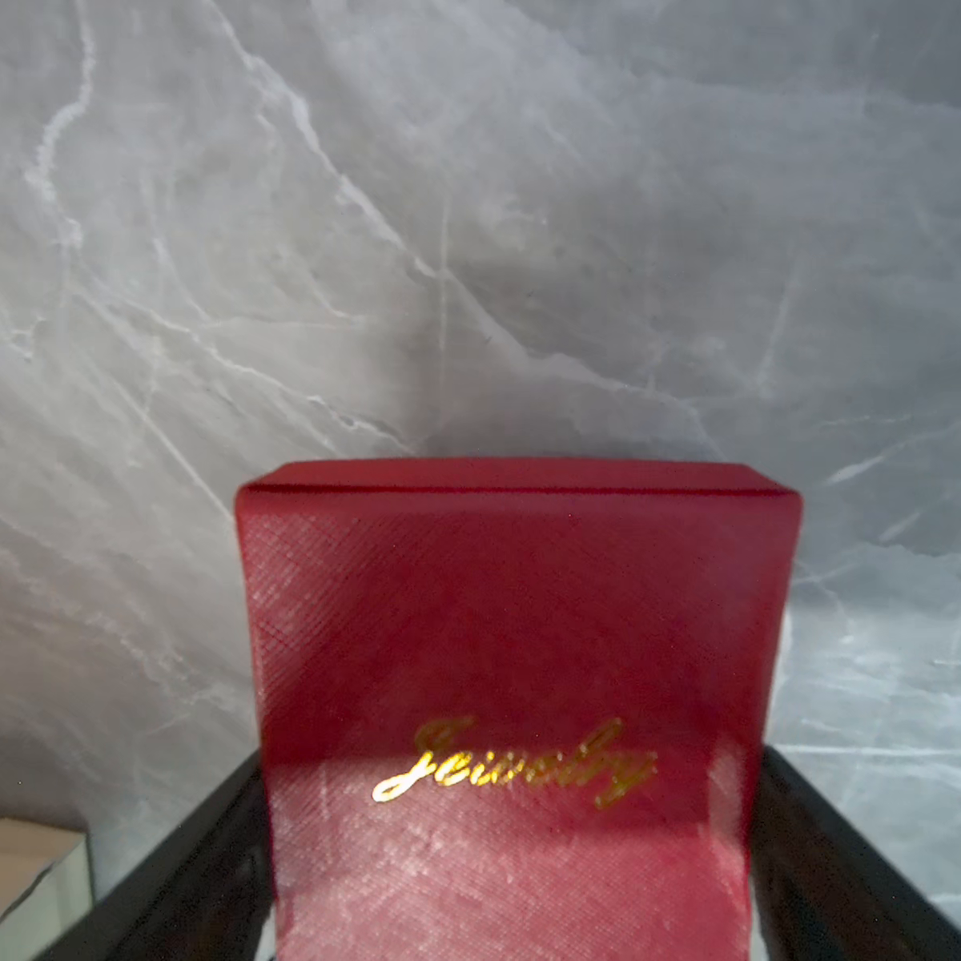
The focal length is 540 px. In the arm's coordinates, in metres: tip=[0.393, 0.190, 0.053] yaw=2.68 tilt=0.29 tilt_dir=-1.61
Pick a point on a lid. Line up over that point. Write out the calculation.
Lid: at (510, 647)
Going straight down, the gripper lands at: (517, 776)
Gap right in the picture ≈ 0.001 m
Gap up in the picture ≈ 0.028 m
Picture right, in the arm's axes = (cos(yaw), sin(yaw)) = (cos(2.68), sin(2.68)) = (-0.895, 0.445)
Picture up, in the arm's axes = (-sin(yaw), cos(yaw)) = (-0.445, -0.895)
Move = gap right × picture right + gap up × picture up = 0.001 × (-0.895, 0.445) + 0.028 × (-0.445, -0.895) = (-0.013, -0.025) m
Goal = tip + move = (0.393, 0.190) + (-0.013, -0.025) = (0.380, 0.165) m
Distance to move = √((-0.013)² + (-0.025)²) = 0.028 m
Lined up before moving (within 0.02 m)? 0.028 ≥ 0.02, so no
